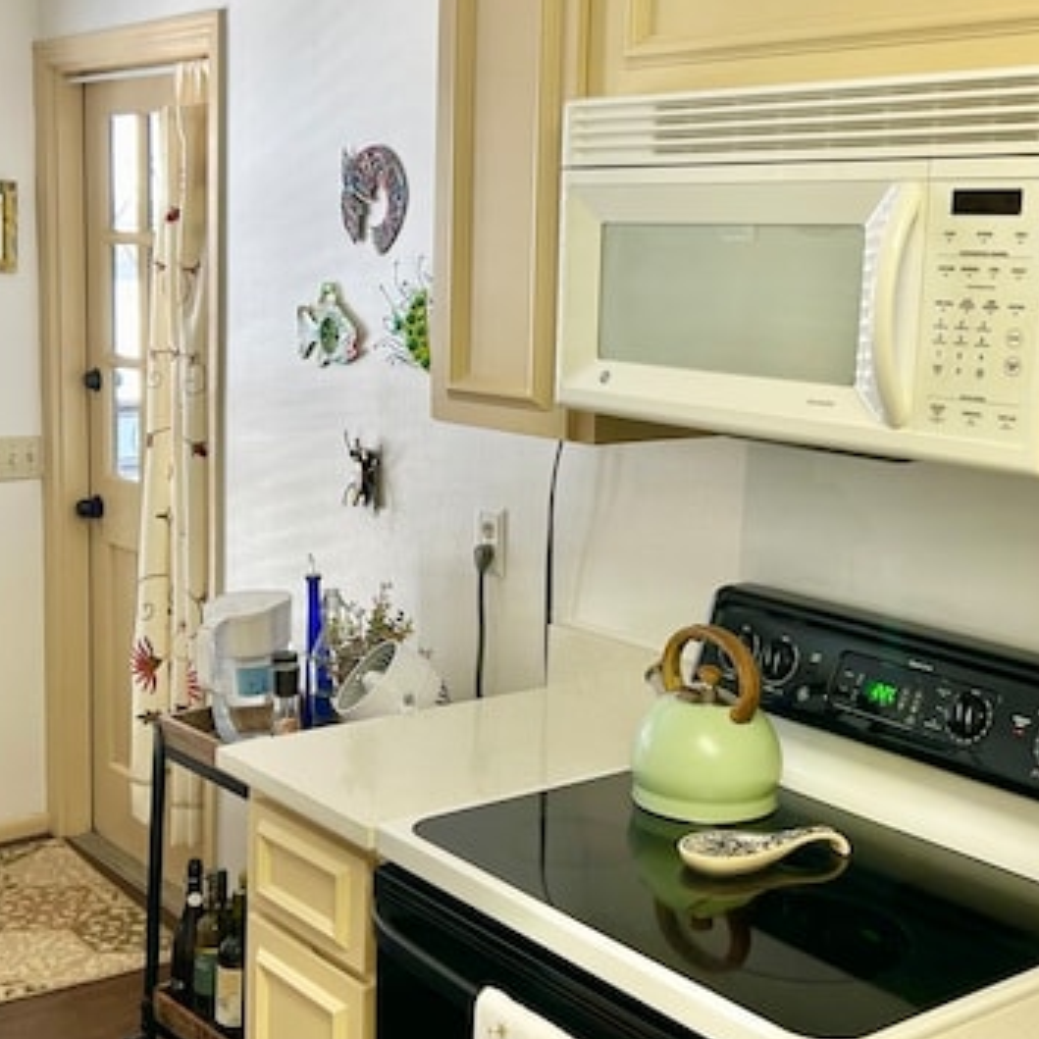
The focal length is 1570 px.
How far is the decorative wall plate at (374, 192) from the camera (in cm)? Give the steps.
Edges: (381, 143), (381, 256)
Real size ≈ 20.7 cm
Size in pixels = 256 - 143 = 113 px
Distance from the camera = focal length · real size / size in pixels = 1570 · 20.7 / 113 = 287.6 cm
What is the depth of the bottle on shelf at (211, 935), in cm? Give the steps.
Edges: (218, 870), (201, 1015)
Real size ≈ 27.1 cm
Size in pixels = √((218 - 201)² + (1015 - 870)²) = 146 px
Distance from the camera = focal length · real size / size in pixels = 1570 · 27.1 / 146 = 291.4 cm
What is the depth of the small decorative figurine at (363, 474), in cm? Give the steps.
Edges: (360, 437), (359, 509)
Real size ≈ 13.6 cm
Size in pixels = √((360 - 359)² + (509 - 437)²) = 72 px
Distance from the camera = focal length · real size / size in pixels = 1570 · 13.6 / 72 = 296.6 cm
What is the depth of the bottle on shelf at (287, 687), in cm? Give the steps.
Edges: (287, 650), (286, 733)
Real size ≈ 14.4 cm
Size in pixels = √((287 - 286)² + (733 - 650)²) = 83 px
Distance from the camera = focal length · real size / size in pixels = 1570 · 14.4 / 83 = 272.4 cm
